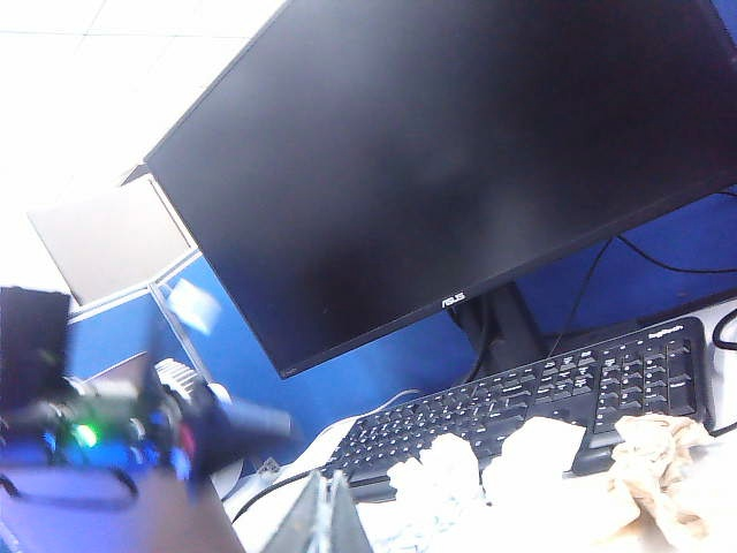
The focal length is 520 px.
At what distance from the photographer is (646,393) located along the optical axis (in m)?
0.409

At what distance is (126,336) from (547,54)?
862 mm

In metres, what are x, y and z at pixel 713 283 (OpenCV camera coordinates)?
(0.349, 0.010, 0.544)

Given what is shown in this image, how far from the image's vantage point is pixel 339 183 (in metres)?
0.572

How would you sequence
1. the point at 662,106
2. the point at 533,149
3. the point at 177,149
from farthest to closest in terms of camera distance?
the point at 177,149 → the point at 533,149 → the point at 662,106

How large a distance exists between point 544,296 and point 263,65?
16.30 inches

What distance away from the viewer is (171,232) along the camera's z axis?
2293mm

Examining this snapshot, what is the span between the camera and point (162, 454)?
336mm

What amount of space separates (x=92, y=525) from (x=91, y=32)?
2898 mm

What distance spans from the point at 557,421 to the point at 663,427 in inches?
3.80

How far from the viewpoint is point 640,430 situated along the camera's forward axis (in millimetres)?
333

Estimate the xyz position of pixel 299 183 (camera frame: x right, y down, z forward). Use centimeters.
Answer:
(-8.6, -10.4, 59.7)

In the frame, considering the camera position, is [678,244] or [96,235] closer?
[678,244]

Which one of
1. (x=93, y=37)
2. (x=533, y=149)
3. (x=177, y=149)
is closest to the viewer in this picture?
(x=533, y=149)

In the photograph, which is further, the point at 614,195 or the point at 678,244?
the point at 678,244

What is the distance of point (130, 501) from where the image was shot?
1.578ft

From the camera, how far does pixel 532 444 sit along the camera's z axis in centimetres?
41.0

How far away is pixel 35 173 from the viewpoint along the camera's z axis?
3399mm

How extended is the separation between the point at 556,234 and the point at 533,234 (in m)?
0.021

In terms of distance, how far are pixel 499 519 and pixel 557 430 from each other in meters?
0.082

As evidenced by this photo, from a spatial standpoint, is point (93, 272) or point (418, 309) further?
point (93, 272)

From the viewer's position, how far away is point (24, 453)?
31.9 centimetres

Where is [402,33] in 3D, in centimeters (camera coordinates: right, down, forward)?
(2.5, -22.3, 48.6)
